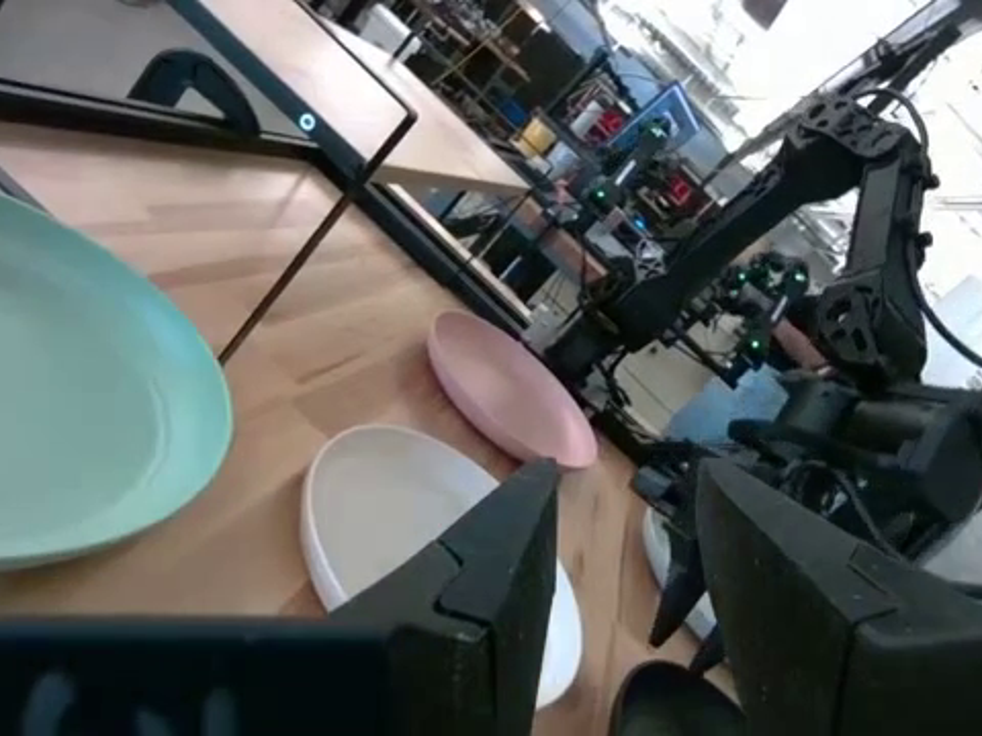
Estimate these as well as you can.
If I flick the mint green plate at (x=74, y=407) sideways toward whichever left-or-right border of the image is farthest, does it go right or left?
Right.
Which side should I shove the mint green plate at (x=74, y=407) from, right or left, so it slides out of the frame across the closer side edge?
Right.
